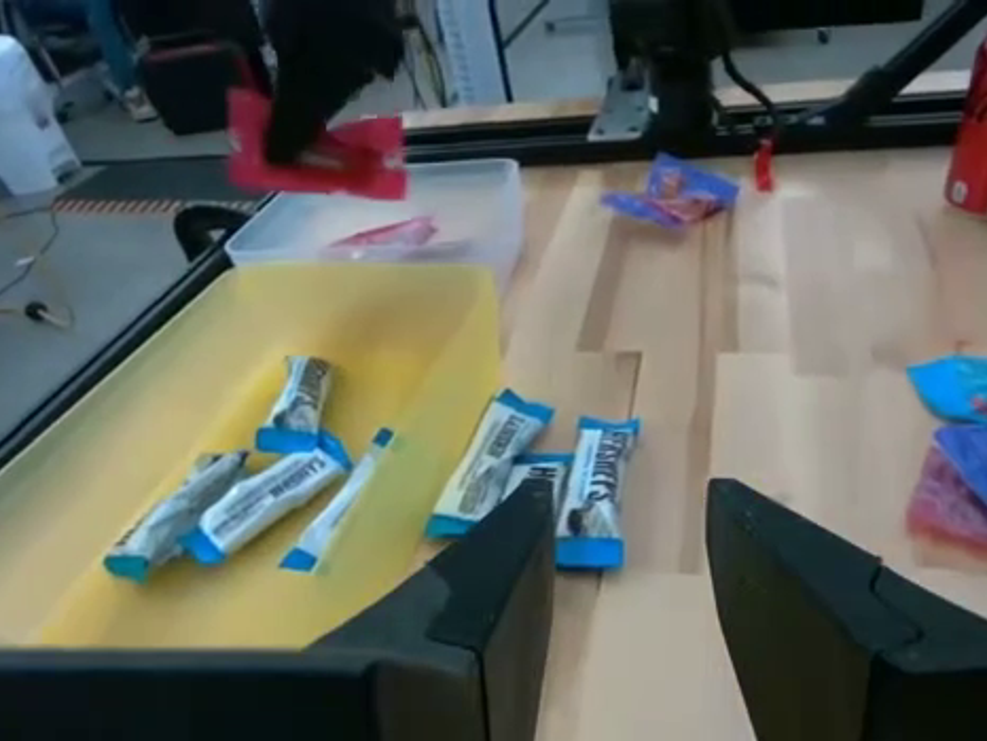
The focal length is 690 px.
Q: Measure the sideways offset of the blue candy packet at (975, 390) from the jaws. Use centimeters. No need to be exact. Just the number. Count left as positive.
A: -19
Q: Measure the sideways offset of the yellow tray at (1, 574) from the jaws. Use centimeters. No need to be exact. Just the number. Positive means left.
A: 27
Q: depth of the blue candy packet at (975, 390)
Use centimeters. No need to be exact. Just the number.
A: 34
Q: Along the tool's pointing axis, how far past the tip is the yellow tray at (1, 574)? Use centimeters. No need to be exact. Just the number.
A: 16
